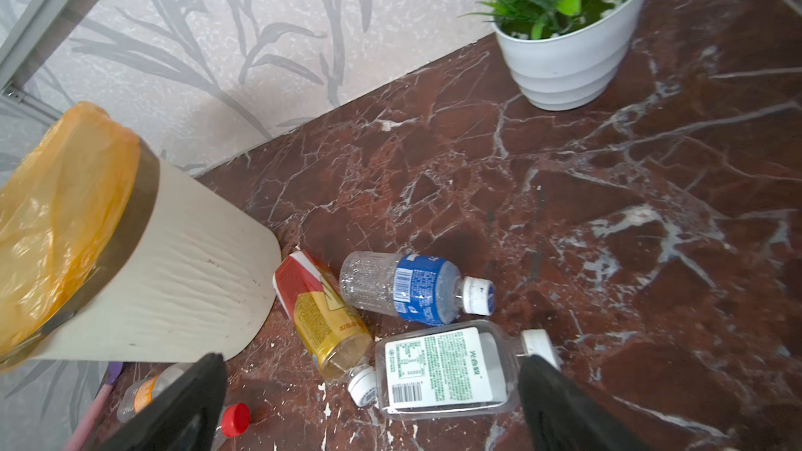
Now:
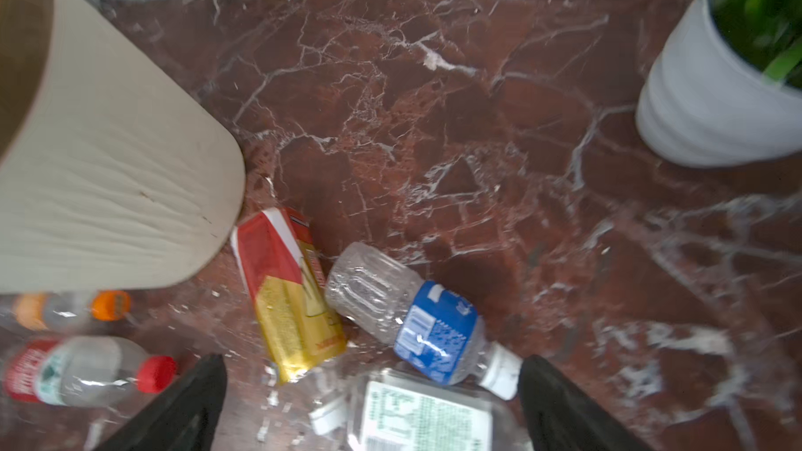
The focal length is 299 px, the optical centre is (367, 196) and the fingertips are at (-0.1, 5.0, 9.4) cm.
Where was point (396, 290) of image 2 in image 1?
[384, 265]
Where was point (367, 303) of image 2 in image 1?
[367, 283]
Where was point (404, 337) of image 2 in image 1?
[396, 295]
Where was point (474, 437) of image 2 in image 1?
[470, 351]
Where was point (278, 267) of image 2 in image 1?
[305, 286]
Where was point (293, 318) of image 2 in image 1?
[320, 314]
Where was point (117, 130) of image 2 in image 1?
[193, 221]
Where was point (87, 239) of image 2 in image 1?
[180, 295]
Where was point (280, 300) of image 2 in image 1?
[309, 306]
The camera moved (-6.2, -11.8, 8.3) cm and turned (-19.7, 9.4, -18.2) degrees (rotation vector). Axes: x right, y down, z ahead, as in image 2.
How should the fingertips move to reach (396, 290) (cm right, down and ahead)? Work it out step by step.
In image 1: (384, 265)
Lens distortion: small
Without the rotation = (384, 265) rotated by (19.7, -9.4, 18.2) degrees = (329, 156)
Disparity in y = 156 - 290 = -134 px
Pixels from centre = 156 - 196 = -40 px
Depth = (focal length * move down - pixels from centre * move ahead) / disparity = (299 * (-11.8) - (-40) * 8.3) / (-134) = (-3528.2 - (-332)) / (-134) = -3196.2 / (-134) = 23.9 cm
Right of the camera ≈ 2.4 cm
Down from the camera ≈ 7.0 cm
Offset = (right, down, depth) - fingertips = (2.4, 7.0, 23.9) - (-0.1, 5.0, 9.4) = (2.5, 2.0, 14.5) cm
Between the fingers? no
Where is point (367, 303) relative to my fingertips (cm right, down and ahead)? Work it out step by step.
In image 1: (367, 283)
Lens distortion: small
Without the rotation = (367, 283) rotated by (19.7, -9.4, 18.2) degrees = (308, 168)
Disparity in y = 168 - 303 = -135 px
Pixels from centre = 168 - 196 = -28 px
Depth = (focal length * move down - pixels from centre * move ahead) / disparity = (299 * (-11.8) - (-28) * 8.3) / (-135) = (-3528.2 - (-232.4)) / (-135) = -3295.8 / (-135) = 24.4 cm
Right of the camera ≈ 0.0 cm
Down from the camera ≈ 8.1 cm
Offset = (right, down, depth) - fingertips = (0.0, 8.1, 24.4) - (-0.1, 5.0, 9.4) = (0.1, 3.1, 15.0) cm
Between the fingers? no
